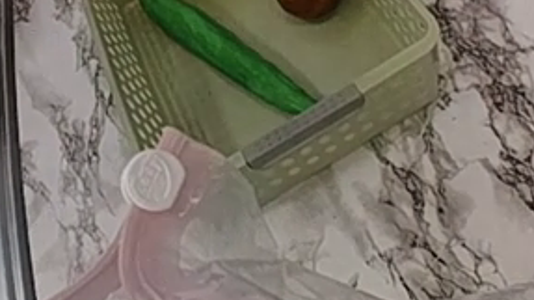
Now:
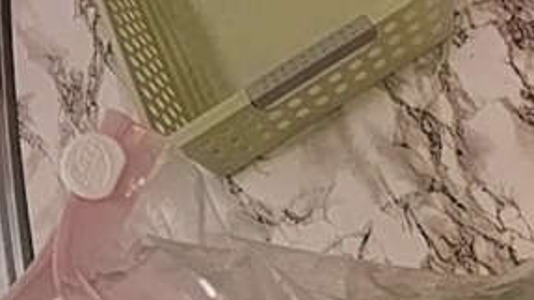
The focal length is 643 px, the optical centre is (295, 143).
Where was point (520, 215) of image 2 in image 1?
[496, 269]
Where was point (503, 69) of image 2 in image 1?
[483, 131]
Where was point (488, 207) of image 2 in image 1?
[466, 262]
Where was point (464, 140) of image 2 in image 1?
[445, 199]
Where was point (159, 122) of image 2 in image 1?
hidden
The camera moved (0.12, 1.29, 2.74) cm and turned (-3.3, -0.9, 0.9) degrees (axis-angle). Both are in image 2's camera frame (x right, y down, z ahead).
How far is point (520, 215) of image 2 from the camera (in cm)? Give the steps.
Match in image 1: (496, 269)
Lens distortion: too large to triangulate
Estimated depth ~ 36.6 cm
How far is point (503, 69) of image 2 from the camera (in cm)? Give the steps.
Match in image 1: (483, 131)
Lens distortion: too large to triangulate
Estimated depth ~ 40.5 cm
